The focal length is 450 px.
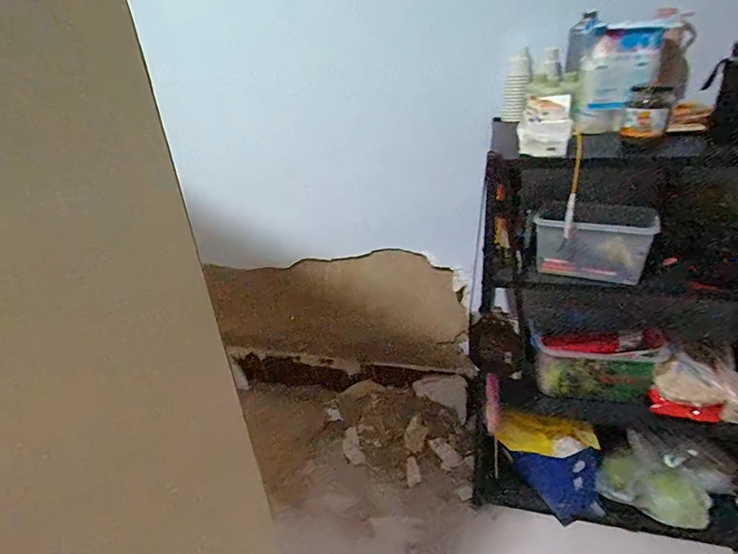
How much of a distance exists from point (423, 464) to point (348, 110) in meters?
1.29

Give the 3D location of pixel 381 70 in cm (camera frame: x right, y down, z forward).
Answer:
(3.9, -66.6, 144.7)

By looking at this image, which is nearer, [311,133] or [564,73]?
[564,73]

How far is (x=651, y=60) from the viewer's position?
0.95m

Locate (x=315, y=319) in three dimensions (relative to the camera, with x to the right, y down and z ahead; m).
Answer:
(-0.220, 0.175, 1.840)

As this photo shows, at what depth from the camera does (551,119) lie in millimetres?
921

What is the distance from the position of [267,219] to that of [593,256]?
3.835 feet

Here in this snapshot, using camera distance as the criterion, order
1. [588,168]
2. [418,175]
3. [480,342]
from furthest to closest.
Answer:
1. [418,175]
2. [480,342]
3. [588,168]

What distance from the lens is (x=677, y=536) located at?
1264 millimetres

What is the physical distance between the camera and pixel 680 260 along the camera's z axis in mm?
1047

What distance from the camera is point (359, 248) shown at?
65.96 inches

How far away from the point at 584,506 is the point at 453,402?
53.6 centimetres

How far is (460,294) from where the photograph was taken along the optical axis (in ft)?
5.13

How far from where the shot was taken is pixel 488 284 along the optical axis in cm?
109.0

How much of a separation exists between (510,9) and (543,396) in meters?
1.03

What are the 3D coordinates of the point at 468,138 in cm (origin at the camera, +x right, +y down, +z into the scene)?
(29.1, -40.5, 131.1)

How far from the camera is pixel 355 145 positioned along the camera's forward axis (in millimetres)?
1564

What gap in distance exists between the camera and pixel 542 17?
1.09 metres

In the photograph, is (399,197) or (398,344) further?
(398,344)

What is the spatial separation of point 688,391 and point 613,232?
0.50 meters

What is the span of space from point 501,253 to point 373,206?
0.65 m

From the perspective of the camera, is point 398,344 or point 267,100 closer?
point 267,100

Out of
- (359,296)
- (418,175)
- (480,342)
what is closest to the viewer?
(480,342)
